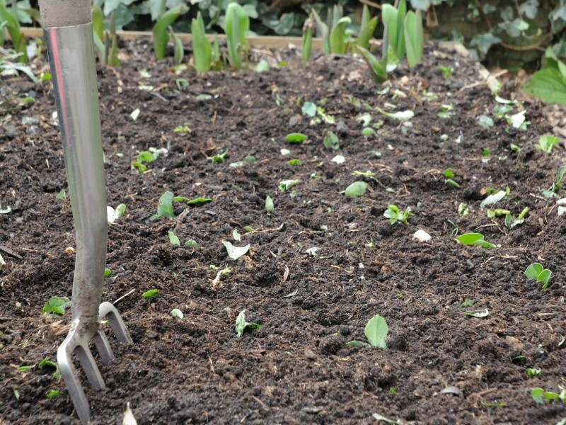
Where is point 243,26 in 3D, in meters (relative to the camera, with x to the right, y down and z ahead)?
(-0.22, -1.05, 3.62)

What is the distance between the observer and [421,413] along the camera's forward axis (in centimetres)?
135

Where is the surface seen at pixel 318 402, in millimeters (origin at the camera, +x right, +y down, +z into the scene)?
(78, 412, 1385)

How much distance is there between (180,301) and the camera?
1.74 m

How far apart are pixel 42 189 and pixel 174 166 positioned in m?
0.50

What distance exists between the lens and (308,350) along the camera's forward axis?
154 cm

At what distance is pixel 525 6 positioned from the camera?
15.7 ft

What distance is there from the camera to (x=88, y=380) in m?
1.40

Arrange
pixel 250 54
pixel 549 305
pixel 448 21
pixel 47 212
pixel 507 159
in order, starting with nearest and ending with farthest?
pixel 549 305, pixel 47 212, pixel 507 159, pixel 250 54, pixel 448 21

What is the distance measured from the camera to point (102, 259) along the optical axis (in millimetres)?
1390

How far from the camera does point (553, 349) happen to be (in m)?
1.55

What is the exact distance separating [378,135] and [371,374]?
155cm

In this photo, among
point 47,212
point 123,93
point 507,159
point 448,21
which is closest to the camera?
point 47,212

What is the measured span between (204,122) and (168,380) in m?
1.70

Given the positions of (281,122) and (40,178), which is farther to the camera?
(281,122)

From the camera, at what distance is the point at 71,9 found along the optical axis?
118 cm

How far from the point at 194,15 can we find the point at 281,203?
9.50 ft

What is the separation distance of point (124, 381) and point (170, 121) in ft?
5.62

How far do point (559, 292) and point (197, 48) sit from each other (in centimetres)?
236

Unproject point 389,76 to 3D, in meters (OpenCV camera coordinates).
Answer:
(0.58, -0.74, 3.46)

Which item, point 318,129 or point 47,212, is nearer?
point 47,212

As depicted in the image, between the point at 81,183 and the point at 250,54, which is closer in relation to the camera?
the point at 81,183

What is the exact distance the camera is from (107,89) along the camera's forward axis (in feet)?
10.3
